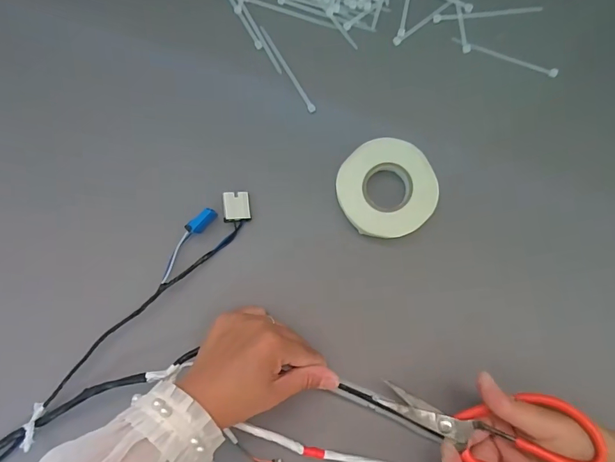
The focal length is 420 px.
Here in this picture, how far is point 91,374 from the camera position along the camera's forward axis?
0.398 meters

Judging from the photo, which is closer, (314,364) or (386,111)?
(314,364)

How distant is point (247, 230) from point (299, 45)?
18.3 centimetres

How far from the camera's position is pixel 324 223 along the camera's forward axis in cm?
39.2

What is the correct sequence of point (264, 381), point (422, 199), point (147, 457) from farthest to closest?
1. point (422, 199)
2. point (264, 381)
3. point (147, 457)

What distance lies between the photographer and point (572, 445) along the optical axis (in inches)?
11.60

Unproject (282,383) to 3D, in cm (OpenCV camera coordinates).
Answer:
(-2.0, 12.3, 33.6)

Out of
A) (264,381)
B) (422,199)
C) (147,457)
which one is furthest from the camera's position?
(422,199)

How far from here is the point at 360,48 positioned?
0.392m

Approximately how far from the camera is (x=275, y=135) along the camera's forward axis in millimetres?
400

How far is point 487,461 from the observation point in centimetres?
32.9

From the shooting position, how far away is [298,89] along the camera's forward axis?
394mm

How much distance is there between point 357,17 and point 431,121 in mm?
120

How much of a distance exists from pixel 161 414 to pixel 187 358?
0.075 meters

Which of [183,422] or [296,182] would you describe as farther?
[296,182]

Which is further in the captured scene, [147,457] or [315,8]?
[315,8]

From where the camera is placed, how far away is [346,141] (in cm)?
39.8

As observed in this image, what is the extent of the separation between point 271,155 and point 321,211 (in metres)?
0.073

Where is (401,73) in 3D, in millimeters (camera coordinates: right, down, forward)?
(89, -149, 394)

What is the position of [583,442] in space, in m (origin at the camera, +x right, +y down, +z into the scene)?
(0.194, 0.149, 0.293)

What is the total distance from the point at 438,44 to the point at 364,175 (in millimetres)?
144

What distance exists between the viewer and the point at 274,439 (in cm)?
34.0

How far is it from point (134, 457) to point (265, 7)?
38.9 cm
